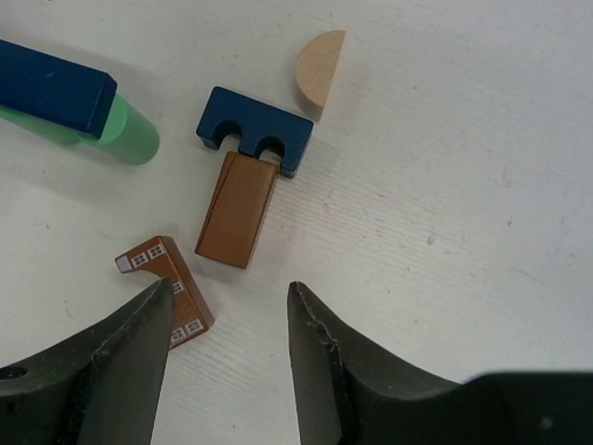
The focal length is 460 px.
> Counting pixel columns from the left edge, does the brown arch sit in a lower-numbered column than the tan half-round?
Yes
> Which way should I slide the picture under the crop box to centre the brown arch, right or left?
Right
